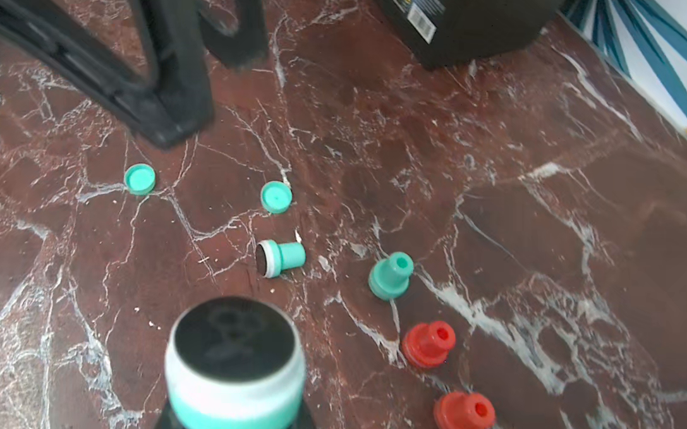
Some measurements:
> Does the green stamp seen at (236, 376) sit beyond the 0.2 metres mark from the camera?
no
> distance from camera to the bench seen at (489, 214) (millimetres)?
That's 417 millimetres.
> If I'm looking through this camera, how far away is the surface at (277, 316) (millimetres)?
Somewhere near 86 millimetres.
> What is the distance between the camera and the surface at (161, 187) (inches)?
Close to 13.7 inches.
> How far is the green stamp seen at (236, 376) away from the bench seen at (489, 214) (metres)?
Somewhere around 0.372 metres.
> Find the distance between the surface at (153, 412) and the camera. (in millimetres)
Around 276 millimetres.
